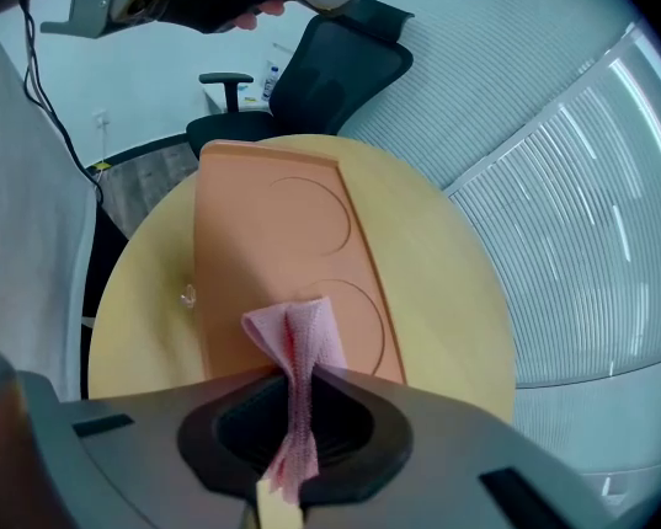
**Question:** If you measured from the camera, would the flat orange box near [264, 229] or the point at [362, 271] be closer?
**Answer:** the flat orange box near [264, 229]

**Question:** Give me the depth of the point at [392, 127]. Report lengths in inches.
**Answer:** 28.5 inches

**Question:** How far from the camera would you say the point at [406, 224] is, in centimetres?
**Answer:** 35.5 centimetres

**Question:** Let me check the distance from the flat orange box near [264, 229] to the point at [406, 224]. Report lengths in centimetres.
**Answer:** 30.3 centimetres

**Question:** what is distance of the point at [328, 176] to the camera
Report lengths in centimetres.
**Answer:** 18.9 centimetres

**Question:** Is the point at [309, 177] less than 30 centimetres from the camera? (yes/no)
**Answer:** yes

